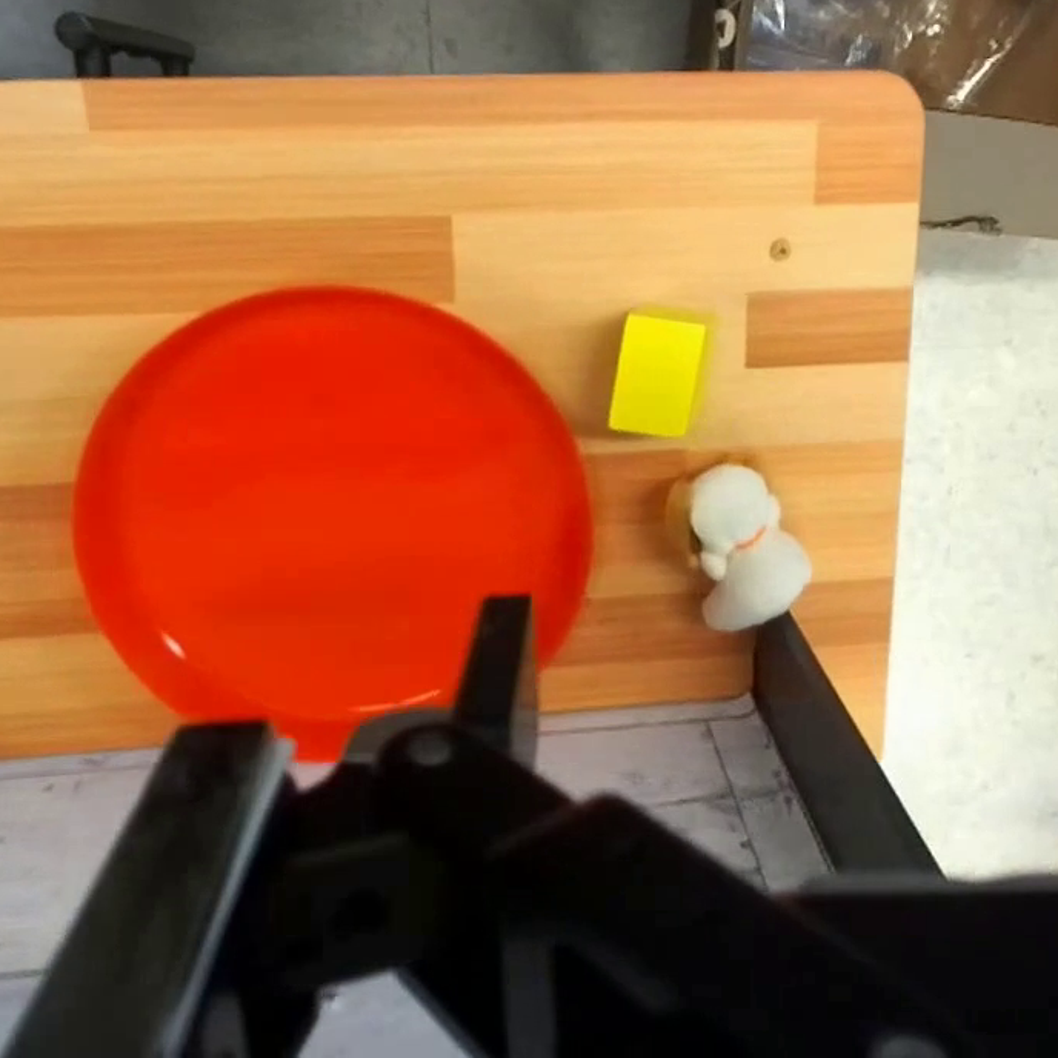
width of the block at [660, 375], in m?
0.032 m
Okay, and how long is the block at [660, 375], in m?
0.046 m
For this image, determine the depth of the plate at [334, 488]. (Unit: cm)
41.9 cm
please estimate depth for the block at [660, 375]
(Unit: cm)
40.1 cm
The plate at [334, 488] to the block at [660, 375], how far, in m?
0.129 m
